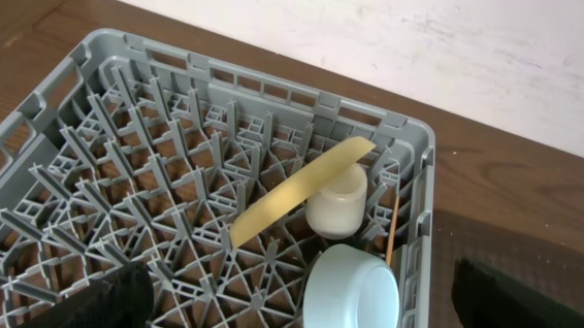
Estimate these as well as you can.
### Quick check: how far is the spot at [11, 232] from the rack at pixel [152, 158] (m)? Digits only.
0.199

### Quick check: how far is the spot at [342, 312] from the chopstick at pixel [391, 237] (m)? Digits only.
0.177

### Quick check: how far is the spot at [316, 67] from the spot at [68, 94] (m)? Digits only.
0.396

### Quick check: how far is the spot at [162, 100] from the spot at [3, 277] (m)? Digits only.
0.279

### For this image, determine the depth of the spot at [537, 201]. In m, please. Digits only.
0.532

